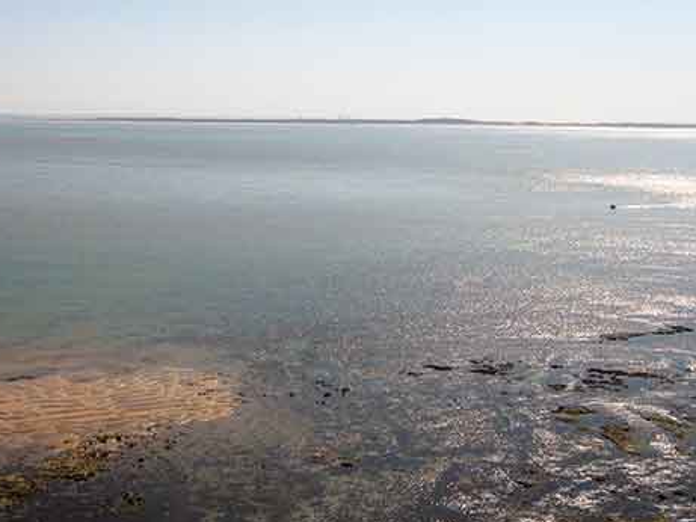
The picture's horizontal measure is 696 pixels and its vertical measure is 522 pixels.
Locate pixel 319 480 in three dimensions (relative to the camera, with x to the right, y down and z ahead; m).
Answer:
(-0.84, 6.46, 21.75)

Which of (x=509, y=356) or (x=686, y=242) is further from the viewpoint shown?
(x=686, y=242)

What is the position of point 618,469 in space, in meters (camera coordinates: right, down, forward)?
(8.17, 6.32, 22.08)

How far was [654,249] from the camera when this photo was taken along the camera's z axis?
61.3 m

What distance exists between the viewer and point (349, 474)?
2213cm

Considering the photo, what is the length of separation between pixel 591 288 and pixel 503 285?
5.47 m

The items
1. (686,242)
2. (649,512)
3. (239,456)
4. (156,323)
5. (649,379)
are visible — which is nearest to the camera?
(649,512)

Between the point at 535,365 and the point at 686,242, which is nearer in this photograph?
the point at 535,365

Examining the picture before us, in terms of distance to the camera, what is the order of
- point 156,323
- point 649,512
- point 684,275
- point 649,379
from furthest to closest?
point 684,275, point 156,323, point 649,379, point 649,512

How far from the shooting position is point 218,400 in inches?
1089

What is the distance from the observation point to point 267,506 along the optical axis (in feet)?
66.5

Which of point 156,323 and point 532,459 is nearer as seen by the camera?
point 532,459

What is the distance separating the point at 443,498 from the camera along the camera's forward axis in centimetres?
2067

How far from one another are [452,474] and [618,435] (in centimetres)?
641

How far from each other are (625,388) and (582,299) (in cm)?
1501

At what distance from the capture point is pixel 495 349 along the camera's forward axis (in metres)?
33.9

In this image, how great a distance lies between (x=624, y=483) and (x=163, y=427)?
14779mm

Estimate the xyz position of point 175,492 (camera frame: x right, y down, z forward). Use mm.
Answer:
(-4823, 6507, 20912)

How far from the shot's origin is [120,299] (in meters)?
42.1

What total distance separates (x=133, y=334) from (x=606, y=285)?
29.3 m

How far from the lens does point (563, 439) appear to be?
24.3 m

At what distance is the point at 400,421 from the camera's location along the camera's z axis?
25949 millimetres

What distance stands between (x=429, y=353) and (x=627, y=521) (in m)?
14.8
